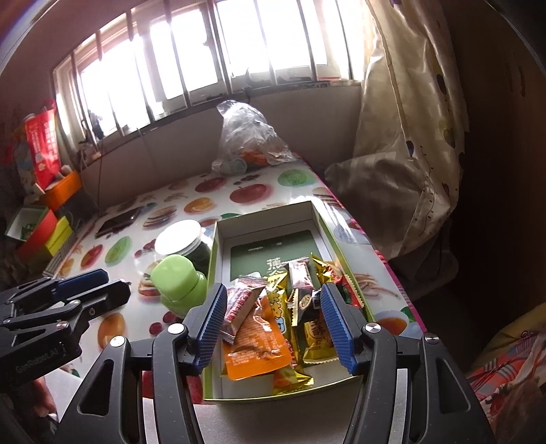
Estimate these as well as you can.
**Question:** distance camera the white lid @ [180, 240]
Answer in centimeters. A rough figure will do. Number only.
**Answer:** 25

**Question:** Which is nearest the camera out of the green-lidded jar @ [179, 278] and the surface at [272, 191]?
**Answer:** green-lidded jar @ [179, 278]

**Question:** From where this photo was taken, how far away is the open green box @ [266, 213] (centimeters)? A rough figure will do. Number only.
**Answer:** 31

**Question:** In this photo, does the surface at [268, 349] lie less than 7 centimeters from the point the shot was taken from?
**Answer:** No.

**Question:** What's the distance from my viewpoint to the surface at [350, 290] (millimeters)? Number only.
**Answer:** 181

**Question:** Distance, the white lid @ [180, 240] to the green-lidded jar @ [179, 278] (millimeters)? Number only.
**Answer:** 72

